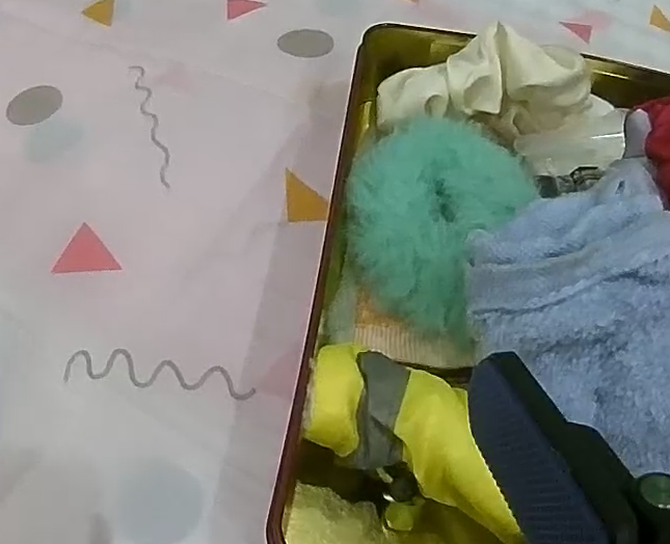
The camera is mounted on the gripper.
Question: Give me the direct distance from the spot at (424, 181) to the spot at (34, 161).
(a) 12 cm
(b) 18 cm
Answer: (b)

Question: Estimate depth: the spot at (403, 87).
(a) 25 cm
(b) 72 cm
(c) 42 cm
Answer: (a)

Question: Determine the additional camera distance of the spot at (163, 200) over the spot at (637, 164).
(a) 6 cm
(b) 13 cm
Answer: (a)

Question: How far is the spot at (34, 161) from where the picture was taken?
(a) 14 cm
(b) 53 cm
(c) 28 cm
Answer: (c)

Question: need distance the spot at (637, 164) to the spot at (408, 422)
(a) 12 cm
(b) 4 cm
(c) 7 cm
(d) 20 cm
Answer: (a)

Question: What's the z-distance of the spot at (155, 438) from the camera?
(a) 15 cm
(b) 31 cm
(c) 21 cm
Answer: (c)

Question: Quick one: the spot at (424, 181) or the spot at (408, 422), which is farther out from the camera?
(a) the spot at (408, 422)
(b) the spot at (424, 181)
Answer: (b)

